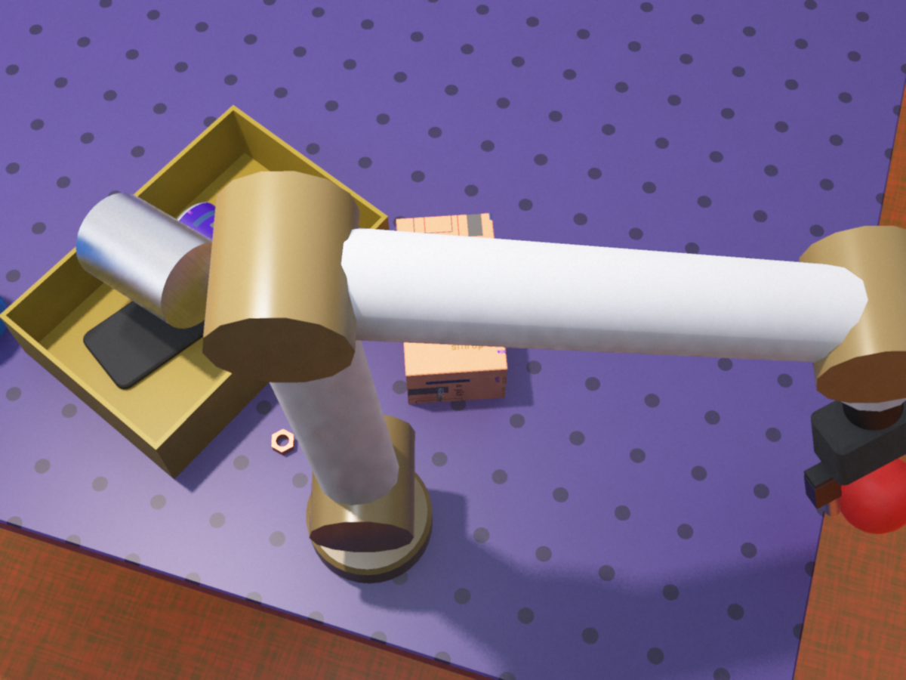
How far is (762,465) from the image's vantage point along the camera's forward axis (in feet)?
3.654

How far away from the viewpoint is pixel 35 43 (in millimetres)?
1329

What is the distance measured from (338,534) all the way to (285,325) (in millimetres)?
365

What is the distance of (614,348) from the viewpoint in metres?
0.743

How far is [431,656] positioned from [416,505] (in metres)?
0.127

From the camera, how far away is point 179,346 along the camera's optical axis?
115.6 cm

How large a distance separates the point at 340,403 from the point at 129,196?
433 mm

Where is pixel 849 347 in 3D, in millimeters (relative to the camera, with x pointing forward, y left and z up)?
(770, -248, -5)

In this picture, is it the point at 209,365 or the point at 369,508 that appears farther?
the point at 209,365

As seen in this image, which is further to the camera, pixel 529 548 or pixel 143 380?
pixel 143 380

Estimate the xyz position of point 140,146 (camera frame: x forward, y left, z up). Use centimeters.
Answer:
(126.9, 32.2, 19.9)

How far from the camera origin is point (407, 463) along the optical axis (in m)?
0.981

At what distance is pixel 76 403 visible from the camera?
1143mm

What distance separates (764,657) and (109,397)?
0.629 meters

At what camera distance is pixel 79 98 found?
129.6cm

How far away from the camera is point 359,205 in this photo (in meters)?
1.159

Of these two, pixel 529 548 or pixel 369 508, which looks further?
pixel 529 548

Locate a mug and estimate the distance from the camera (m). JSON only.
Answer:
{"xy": [147, 258], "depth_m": 1.052}
